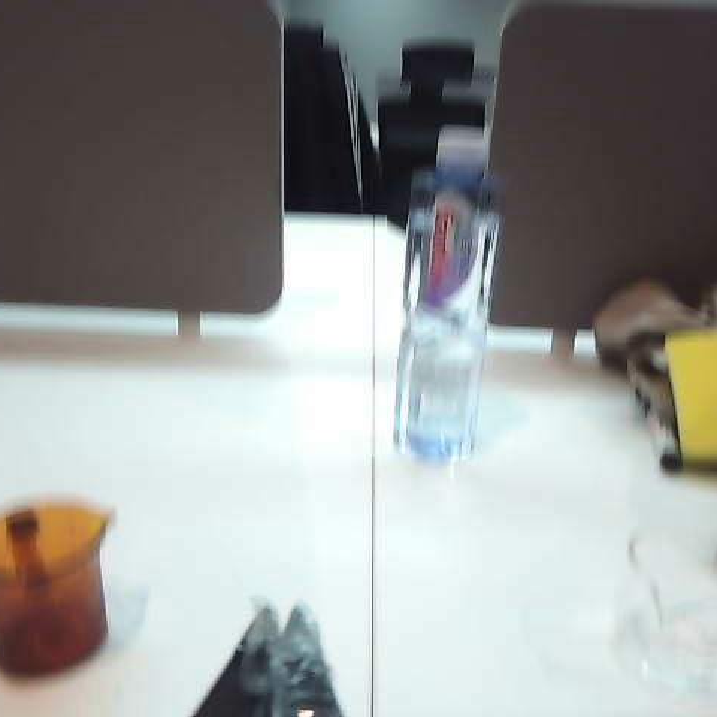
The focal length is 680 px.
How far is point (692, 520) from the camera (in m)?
0.440
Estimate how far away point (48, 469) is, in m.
0.465
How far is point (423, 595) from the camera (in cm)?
36.3
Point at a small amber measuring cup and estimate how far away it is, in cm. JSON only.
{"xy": [32, 559], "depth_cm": 30.2}
